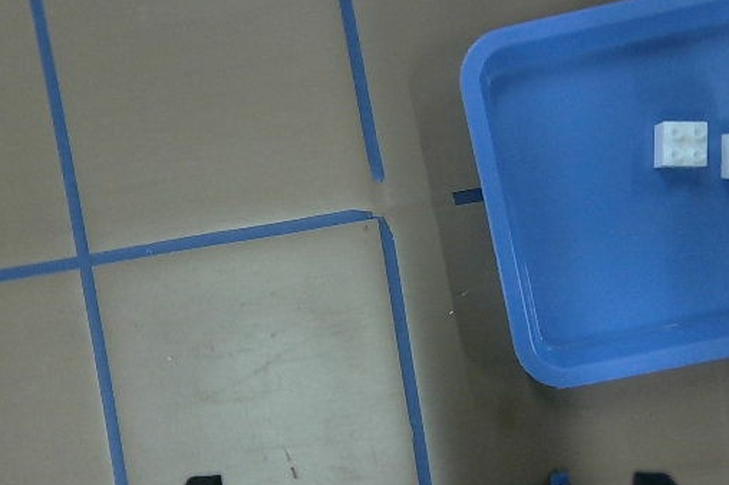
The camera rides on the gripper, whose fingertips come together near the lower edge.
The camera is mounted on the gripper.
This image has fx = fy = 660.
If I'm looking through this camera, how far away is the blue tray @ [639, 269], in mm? 520 mm.
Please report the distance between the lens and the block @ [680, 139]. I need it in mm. 498 mm.
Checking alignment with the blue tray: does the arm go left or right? Right.
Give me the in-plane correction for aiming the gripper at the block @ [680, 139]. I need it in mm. Right 213 mm; up 98 mm.
